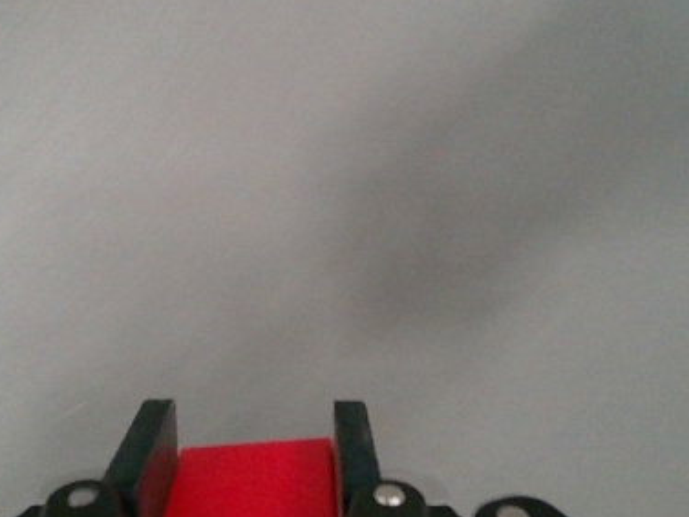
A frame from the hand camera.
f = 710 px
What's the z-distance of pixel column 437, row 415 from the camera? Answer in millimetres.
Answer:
260 millimetres.
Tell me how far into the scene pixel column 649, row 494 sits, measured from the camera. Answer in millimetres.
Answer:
282 millimetres.
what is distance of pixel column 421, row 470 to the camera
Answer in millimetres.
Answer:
267 millimetres.
